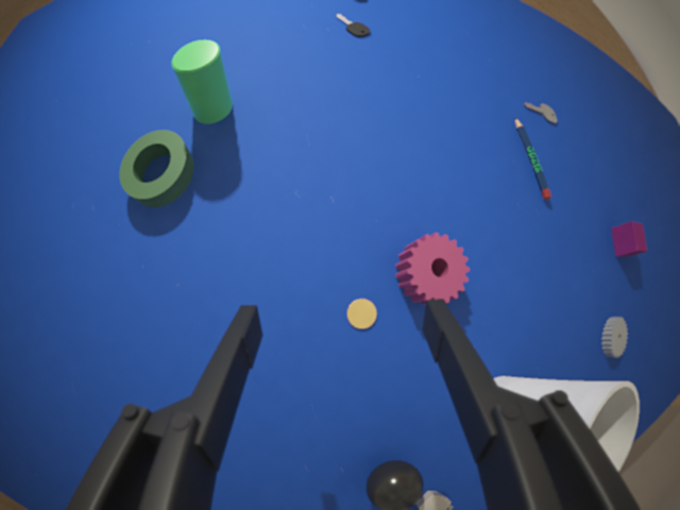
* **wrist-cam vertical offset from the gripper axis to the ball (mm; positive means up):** -126
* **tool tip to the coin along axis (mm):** 76
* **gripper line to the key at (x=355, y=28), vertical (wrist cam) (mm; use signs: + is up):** +185
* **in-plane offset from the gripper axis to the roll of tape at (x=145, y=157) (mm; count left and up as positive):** [+148, +59]
